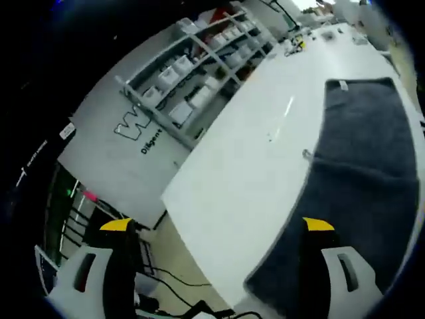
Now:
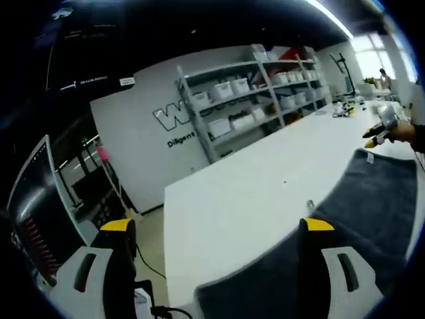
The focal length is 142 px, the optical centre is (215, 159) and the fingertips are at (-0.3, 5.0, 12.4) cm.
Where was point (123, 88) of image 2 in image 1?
[69, 138]
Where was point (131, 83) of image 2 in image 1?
[72, 130]
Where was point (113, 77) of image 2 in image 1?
[54, 135]
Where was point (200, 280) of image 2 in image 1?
[244, 274]
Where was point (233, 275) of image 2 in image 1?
[269, 253]
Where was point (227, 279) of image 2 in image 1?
[266, 259]
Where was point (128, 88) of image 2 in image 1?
[73, 134]
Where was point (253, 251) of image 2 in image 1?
[276, 221]
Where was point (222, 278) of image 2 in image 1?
[262, 260]
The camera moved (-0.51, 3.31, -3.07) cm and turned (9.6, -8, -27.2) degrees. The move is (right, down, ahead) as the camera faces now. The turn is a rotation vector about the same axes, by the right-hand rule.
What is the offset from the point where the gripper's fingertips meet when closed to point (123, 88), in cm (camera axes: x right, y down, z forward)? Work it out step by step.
In image 1: (69, 138)
Lens distortion: too large to triangulate
Estimated depth ≈ 18.5 cm
Right of the camera ≈ -16.1 cm
Down from the camera ≈ -12.5 cm
From the fingertips = (right, down, depth) - fingertips = (-16.1, -12.5, 18.5) - (-0.3, 5.0, 12.4) = (-15.8, -17.5, 6.1) cm
Would closing now pinch that exact spot? no
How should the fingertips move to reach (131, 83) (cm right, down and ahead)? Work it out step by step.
In image 1: (72, 130)
Lens distortion: too large to triangulate
Estimated depth ≈ 19.3 cm
Right of the camera ≈ -14.9 cm
Down from the camera ≈ -13.5 cm
From the fingertips = (right, down, depth) - fingertips = (-14.9, -13.5, 19.3) - (-0.3, 5.0, 12.4) = (-14.6, -18.5, 6.9) cm
Would closing now pinch that exact spot? no
